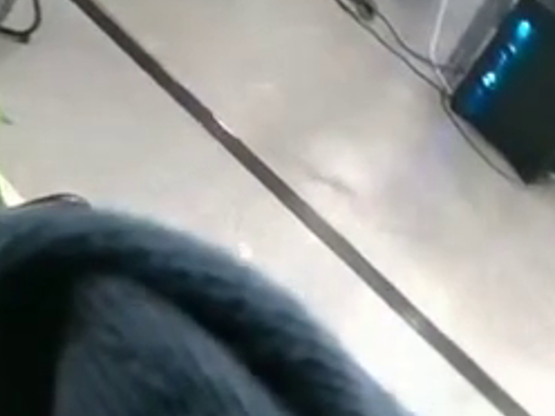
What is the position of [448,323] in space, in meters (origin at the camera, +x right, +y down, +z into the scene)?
(0.466, 0.322, 2.041)

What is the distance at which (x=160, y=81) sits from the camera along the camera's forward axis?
2.327m

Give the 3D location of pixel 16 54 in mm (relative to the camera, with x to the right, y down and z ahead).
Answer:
(-783, -459, 2146)

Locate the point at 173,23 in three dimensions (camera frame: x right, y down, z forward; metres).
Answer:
(-0.376, -0.649, 2.614)

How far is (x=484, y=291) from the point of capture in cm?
221.1

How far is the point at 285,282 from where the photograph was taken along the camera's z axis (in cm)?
190.0

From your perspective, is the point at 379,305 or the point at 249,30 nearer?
the point at 379,305

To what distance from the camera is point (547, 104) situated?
8.846ft

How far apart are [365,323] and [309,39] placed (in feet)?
4.532

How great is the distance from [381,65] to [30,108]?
4.860 feet

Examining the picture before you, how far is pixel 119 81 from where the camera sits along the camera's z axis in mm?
2247

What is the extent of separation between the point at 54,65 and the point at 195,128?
0.464m

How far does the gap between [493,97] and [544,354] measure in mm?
1086

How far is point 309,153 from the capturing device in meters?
2.367

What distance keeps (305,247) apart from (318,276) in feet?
0.342

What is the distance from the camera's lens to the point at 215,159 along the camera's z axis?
2164mm

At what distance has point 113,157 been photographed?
1.990m

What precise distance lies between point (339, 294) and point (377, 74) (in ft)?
4.019

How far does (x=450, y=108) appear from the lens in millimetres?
2947
